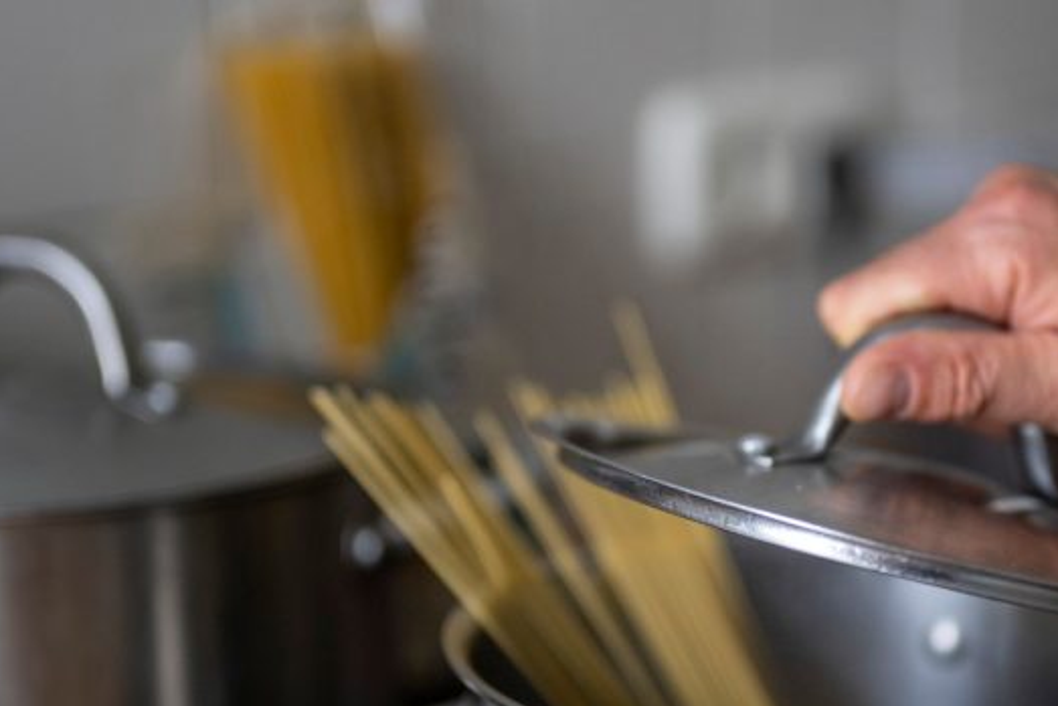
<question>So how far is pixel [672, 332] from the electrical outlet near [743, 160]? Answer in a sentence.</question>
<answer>The straight-line distance between pixel [672, 332] and the electrical outlet near [743, 160] is 8.7 cm.</answer>
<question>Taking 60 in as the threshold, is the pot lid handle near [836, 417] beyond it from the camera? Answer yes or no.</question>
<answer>No.</answer>
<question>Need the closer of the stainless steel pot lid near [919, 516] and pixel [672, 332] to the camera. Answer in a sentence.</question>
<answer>Of the stainless steel pot lid near [919, 516] and pixel [672, 332], the lower depth value goes to the stainless steel pot lid near [919, 516].</answer>
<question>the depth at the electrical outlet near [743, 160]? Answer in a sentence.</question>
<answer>The distance from the camera to the electrical outlet near [743, 160] is 148.3 cm.</answer>
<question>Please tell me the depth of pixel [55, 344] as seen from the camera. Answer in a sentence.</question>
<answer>The camera sees pixel [55, 344] at a depth of 116.3 cm.</answer>
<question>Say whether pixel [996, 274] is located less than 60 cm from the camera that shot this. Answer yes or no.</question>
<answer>No.</answer>
